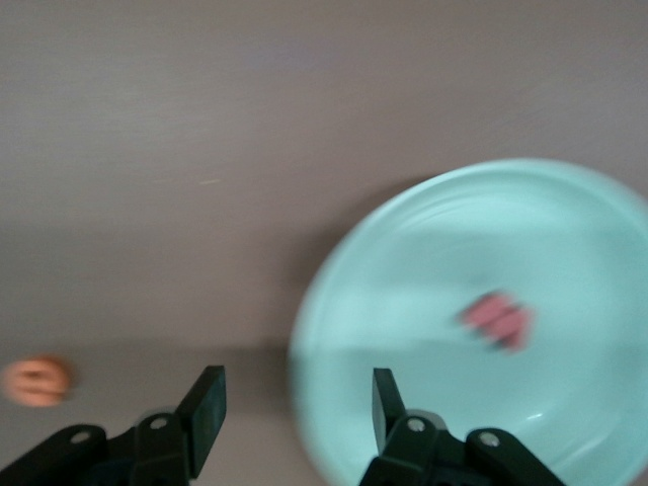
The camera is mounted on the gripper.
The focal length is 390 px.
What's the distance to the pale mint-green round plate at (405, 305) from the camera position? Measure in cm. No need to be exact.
21 cm.
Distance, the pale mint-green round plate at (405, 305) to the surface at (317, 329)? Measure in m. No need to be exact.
0.05 m.
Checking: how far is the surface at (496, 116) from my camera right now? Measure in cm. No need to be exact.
20 cm.
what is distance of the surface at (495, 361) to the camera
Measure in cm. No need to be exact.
21 cm.
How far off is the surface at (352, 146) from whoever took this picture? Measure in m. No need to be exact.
0.20 m.
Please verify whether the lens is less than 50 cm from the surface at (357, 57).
Yes.
